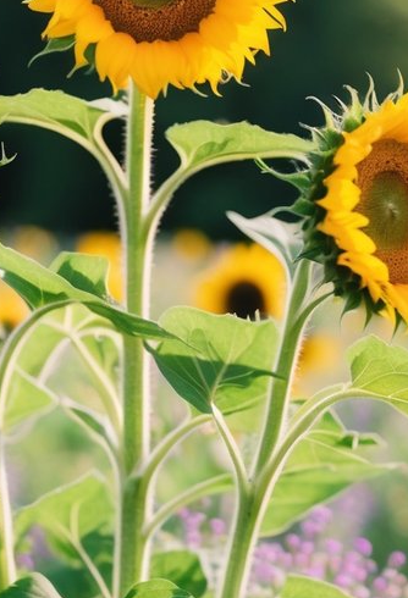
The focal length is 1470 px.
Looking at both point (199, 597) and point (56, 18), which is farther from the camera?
point (199, 597)

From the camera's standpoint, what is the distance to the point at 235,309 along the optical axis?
463 centimetres

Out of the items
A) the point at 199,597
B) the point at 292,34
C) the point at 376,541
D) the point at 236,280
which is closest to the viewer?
the point at 199,597

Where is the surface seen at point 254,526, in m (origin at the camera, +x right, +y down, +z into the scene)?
(0.08, 0.36, 2.36)

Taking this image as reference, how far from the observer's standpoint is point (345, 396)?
2325 millimetres

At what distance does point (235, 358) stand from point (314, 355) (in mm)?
3936

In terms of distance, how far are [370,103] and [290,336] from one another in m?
0.38

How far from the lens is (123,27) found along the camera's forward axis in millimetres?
2172

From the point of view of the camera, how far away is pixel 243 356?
235cm

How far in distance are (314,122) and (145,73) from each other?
69.2 feet

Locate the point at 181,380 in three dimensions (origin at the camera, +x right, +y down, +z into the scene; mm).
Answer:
(-35, 123, 2260)

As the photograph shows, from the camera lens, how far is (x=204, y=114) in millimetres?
22858

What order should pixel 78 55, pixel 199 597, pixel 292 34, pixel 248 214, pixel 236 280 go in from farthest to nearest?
pixel 292 34, pixel 248 214, pixel 236 280, pixel 199 597, pixel 78 55

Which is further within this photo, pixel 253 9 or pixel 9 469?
pixel 9 469

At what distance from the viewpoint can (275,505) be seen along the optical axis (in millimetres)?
2799

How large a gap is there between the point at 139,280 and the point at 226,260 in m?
2.52

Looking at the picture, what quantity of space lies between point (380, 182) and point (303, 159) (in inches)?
5.0

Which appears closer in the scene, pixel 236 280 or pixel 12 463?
pixel 236 280

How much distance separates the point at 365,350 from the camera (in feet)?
7.43

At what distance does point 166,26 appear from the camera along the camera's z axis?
218 centimetres

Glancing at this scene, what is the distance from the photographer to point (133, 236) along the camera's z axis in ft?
7.70

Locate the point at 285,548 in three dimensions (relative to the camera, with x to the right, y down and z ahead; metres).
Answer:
(0.29, 0.89, 5.35)

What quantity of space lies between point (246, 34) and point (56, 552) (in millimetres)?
1212
